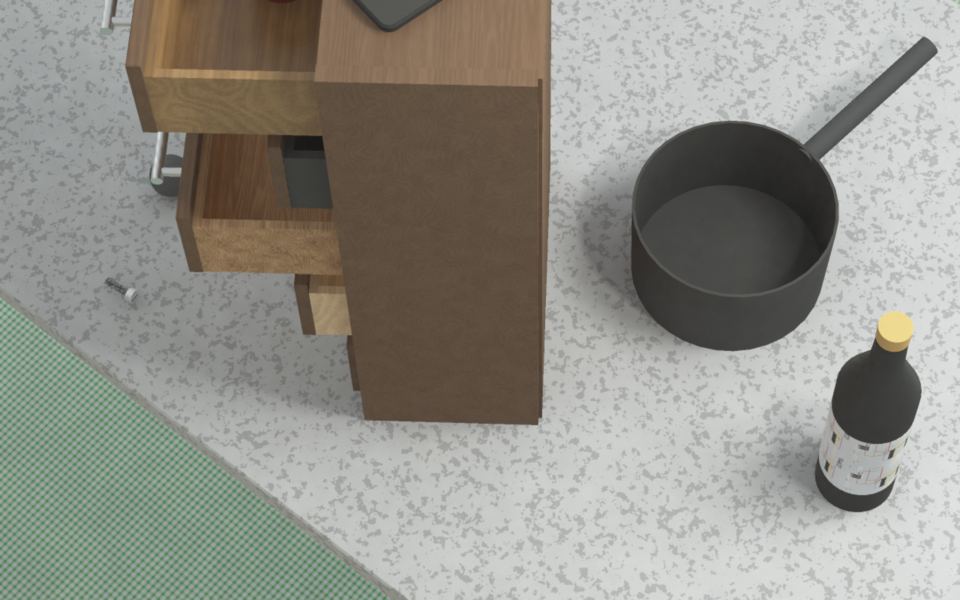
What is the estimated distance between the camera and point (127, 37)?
99.44 inches

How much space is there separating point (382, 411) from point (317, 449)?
0.073 metres

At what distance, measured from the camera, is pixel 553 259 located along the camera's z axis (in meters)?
2.379

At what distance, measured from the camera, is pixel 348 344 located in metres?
2.211

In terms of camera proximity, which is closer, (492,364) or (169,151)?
(492,364)

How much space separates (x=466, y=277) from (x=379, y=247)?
8.7 cm

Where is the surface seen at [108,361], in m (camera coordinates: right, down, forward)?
(-0.369, 0.061, 2.335)

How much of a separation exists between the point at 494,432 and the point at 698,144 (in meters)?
0.354

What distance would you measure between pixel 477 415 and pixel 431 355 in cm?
12.9

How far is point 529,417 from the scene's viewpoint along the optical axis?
2275 mm

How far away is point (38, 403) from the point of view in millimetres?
3153

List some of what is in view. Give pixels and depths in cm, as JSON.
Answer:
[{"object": "pot", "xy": [743, 223], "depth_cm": 239.1}]

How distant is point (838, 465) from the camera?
2.171m

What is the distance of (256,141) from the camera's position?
2.164m

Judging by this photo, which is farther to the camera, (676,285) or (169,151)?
(169,151)

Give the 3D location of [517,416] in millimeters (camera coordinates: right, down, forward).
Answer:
(37, 113, 2275)

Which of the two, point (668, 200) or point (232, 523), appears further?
point (232, 523)

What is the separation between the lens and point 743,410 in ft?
7.520
